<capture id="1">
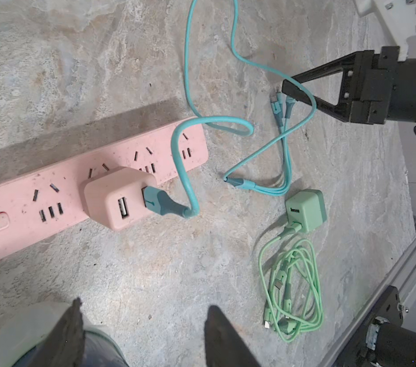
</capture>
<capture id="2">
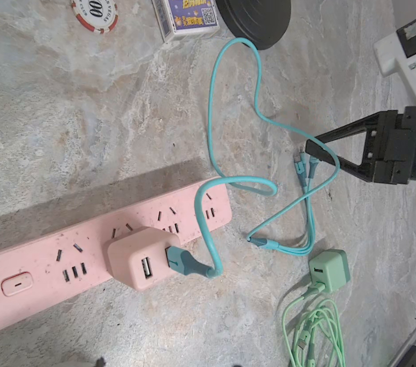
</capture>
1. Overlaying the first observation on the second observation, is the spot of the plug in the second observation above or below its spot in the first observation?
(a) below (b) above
a
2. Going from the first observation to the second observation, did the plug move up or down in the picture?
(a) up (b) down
b
